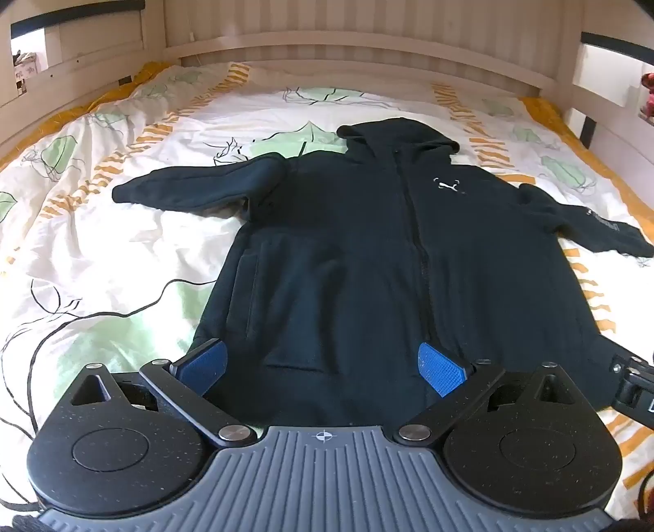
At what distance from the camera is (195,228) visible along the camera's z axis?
35.6cm

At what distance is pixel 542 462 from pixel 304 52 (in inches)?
55.17

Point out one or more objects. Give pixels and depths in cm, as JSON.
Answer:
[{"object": "dark navy zip-front hooded sweatshirt", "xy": [368, 254], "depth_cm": 31.8}, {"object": "white duvet", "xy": [122, 254], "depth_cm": 30.9}]

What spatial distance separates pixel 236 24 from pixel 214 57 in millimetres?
188

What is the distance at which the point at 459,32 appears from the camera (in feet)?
2.828

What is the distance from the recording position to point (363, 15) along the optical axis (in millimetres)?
894

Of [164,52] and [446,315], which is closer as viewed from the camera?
[446,315]

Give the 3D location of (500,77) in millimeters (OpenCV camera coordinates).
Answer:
(765, -842, 938)

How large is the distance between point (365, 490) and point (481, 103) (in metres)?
1.226

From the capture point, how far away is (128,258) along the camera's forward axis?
30.3cm

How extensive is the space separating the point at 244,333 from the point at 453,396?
19.6 centimetres

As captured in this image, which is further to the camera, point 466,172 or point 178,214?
point 466,172

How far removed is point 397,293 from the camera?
27.5 centimetres

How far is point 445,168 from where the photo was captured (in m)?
0.473

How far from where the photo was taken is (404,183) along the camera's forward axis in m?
0.436

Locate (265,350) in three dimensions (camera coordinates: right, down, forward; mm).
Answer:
(-46, 60, 232)

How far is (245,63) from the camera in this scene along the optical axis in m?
1.044
